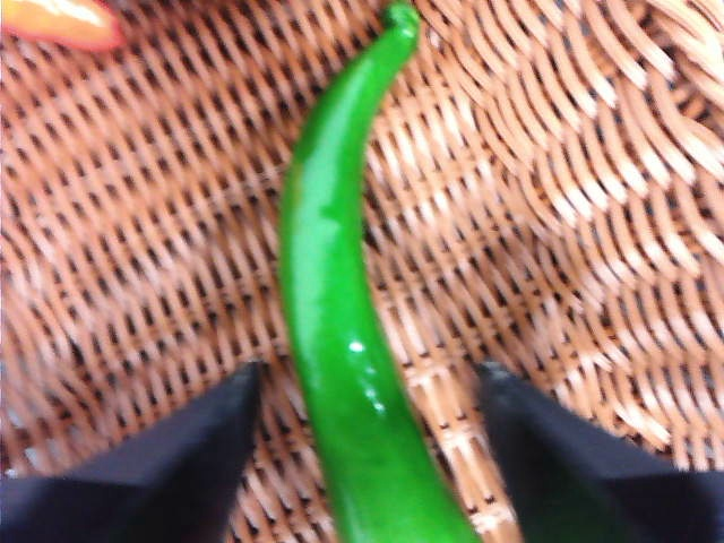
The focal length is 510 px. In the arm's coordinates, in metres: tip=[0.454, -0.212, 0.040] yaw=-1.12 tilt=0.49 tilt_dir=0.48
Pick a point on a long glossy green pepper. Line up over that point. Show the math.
Long glossy green pepper: at (339, 338)
Going straight down, the gripper lands at: (370, 376)
Offset right in the image ≈ -0.007 m
Offset up in the image ≈ 0.009 m
Image right, in the arm's axes = (cos(yaw), sin(yaw)) = (cos(-1.12), sin(-1.12)) = (0.436, -0.900)
Image up, in the arm's axes = (-sin(yaw), cos(yaw)) = (0.900, 0.436)
Move = offset right × image right + offset up × image up = -0.007 × (0.436, -0.900) + 0.009 × (0.900, 0.436) = (0.005, 0.010) m
Target = tip + move = (0.454, -0.212) + (0.005, 0.010) = (0.459, -0.202) m
Length of the move = √(0.005² + 0.010²) = 0.011 m
Lined up before the move (within 0.02 m)? 0.011 < 0.02, so yes
